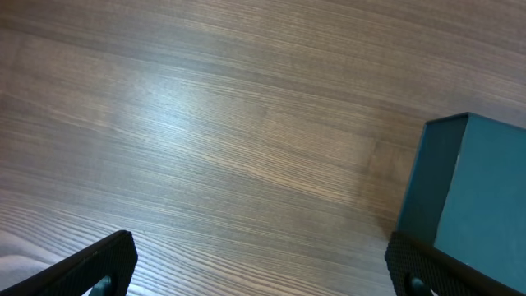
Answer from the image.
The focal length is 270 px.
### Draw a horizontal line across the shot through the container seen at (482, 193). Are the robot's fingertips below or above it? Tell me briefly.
In the shot, the robot's fingertips are below the container seen at (482, 193).

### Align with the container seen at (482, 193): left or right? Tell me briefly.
Right, as far as I can tell.

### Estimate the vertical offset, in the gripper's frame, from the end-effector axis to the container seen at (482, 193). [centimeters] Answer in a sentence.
Go 10.7 cm down.

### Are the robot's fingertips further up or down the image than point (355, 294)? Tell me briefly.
In the image, the robot's fingertips appear further up.

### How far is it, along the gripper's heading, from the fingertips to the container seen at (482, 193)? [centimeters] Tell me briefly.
About 17.9 cm along the axis.

